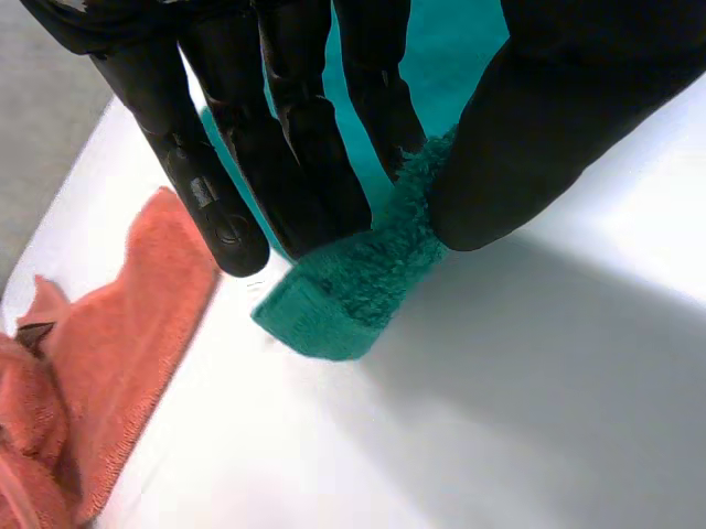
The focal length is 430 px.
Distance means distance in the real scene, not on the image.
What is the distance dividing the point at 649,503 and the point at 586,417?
0.028 m

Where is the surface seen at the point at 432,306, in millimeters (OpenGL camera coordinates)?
(35, -17, -191)

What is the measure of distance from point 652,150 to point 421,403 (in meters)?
0.134

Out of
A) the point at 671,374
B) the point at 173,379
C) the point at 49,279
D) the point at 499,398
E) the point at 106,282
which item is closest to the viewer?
the point at 671,374

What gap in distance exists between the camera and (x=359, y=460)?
0.616ft

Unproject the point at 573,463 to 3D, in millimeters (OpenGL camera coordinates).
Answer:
(74, -66, -145)

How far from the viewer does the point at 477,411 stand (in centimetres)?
16.7

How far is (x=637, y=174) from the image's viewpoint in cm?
16.4

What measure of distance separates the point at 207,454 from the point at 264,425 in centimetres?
4.6

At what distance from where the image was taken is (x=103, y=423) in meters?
0.290

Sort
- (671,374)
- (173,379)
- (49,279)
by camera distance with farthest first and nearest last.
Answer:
(49,279), (173,379), (671,374)

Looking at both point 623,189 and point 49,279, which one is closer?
point 623,189

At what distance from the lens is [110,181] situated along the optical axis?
0.507 metres

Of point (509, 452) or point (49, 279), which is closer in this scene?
point (509, 452)

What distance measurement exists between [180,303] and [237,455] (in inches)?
4.16

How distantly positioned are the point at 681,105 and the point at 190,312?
0.903 feet

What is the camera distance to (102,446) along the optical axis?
11.21 inches

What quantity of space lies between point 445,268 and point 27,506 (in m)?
0.293

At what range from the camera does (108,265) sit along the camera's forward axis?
1.368ft

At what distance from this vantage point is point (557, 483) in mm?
145

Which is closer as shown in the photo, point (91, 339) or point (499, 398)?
point (499, 398)

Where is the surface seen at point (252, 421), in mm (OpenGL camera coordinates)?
(-55, -82, -232)

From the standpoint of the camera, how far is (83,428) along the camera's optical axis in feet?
0.990
